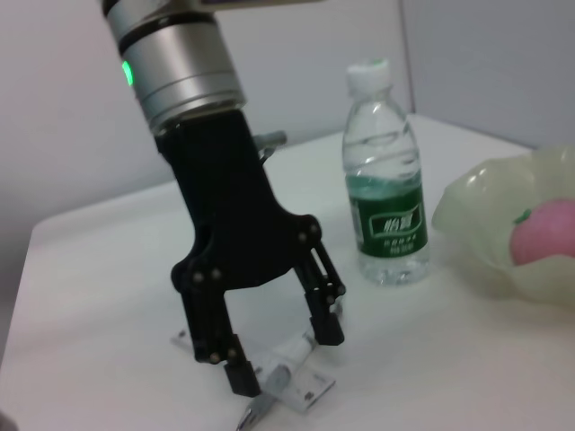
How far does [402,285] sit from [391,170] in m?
0.098

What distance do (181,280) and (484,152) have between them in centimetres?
50.4

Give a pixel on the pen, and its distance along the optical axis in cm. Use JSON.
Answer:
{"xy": [263, 406], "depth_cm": 34.5}

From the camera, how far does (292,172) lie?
74.2 cm

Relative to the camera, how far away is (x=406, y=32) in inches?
32.57

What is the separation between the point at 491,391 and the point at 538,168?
0.239 m

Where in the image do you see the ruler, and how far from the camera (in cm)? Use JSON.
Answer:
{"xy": [302, 387], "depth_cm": 35.4}

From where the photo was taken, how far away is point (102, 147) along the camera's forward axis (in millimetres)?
771

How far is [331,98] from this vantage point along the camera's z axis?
33.28 inches

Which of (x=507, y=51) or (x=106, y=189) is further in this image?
(x=106, y=189)

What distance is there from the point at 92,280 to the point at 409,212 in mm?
334

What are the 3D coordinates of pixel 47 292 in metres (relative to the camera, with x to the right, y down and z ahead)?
(-0.249, 0.076, 0.556)

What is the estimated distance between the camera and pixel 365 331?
40.1cm

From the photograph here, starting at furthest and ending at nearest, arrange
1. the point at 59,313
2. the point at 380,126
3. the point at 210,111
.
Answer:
the point at 59,313 > the point at 380,126 > the point at 210,111

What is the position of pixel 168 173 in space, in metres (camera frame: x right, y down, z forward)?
(-0.189, -0.066, 0.826)

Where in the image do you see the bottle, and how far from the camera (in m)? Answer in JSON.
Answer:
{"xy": [386, 206], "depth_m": 0.411}

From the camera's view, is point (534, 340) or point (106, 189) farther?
point (106, 189)

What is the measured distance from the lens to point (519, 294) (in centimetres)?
40.6

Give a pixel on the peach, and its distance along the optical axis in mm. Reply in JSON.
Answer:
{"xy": [546, 235], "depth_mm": 383}

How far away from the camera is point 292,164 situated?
0.769 metres

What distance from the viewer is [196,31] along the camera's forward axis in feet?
0.894
